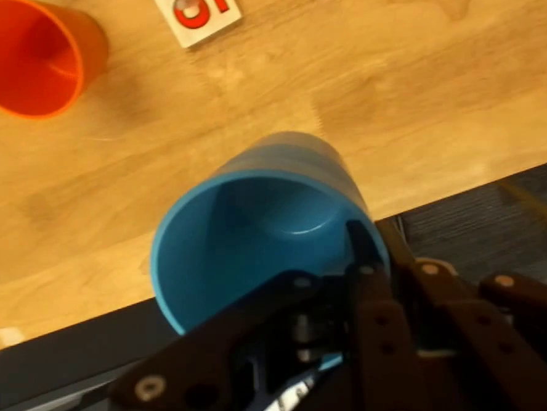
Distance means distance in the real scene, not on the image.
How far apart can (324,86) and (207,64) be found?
0.100m

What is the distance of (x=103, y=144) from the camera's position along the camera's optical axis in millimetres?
409

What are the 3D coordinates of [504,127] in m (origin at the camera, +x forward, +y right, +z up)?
(0.394, 0.206, 0.070)

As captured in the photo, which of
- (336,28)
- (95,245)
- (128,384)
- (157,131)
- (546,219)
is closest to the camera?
(128,384)

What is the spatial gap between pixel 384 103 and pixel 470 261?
1.179 meters

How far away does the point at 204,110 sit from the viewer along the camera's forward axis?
39.4 centimetres

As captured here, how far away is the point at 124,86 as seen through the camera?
38.5 cm

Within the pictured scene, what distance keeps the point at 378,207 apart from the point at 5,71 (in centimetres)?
32.4

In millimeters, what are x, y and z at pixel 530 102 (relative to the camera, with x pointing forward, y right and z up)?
(383, 224, 90)

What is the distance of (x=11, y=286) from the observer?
0.479 meters

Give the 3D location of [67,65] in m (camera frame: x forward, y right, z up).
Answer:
(0.375, -0.167, 0.114)

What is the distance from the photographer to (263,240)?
0.229 meters

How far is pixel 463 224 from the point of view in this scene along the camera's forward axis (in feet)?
4.412

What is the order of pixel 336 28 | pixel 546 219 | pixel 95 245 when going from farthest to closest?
pixel 546 219
pixel 95 245
pixel 336 28

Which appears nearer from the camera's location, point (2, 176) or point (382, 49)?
point (382, 49)

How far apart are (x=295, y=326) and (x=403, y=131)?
0.320m

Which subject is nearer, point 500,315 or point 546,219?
point 500,315

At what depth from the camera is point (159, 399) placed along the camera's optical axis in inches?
3.23

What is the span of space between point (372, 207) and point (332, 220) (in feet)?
0.713

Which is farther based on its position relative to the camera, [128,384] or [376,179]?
[376,179]

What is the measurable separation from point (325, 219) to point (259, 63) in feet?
0.646

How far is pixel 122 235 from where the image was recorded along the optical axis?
1.477 ft

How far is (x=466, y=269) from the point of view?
4.655 ft
